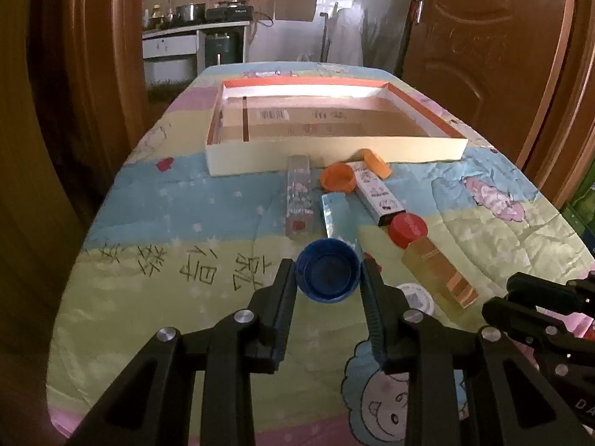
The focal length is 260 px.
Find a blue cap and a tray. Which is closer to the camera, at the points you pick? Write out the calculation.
Blue cap: pixel (328, 271), depth: about 11.5 cm
Tray: pixel (332, 154), depth: about 25.0 cm
Comparison: 11.5 < 25.0
Answer: blue cap
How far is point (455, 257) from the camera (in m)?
0.186
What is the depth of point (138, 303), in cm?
12.0
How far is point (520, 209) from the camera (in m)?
0.250
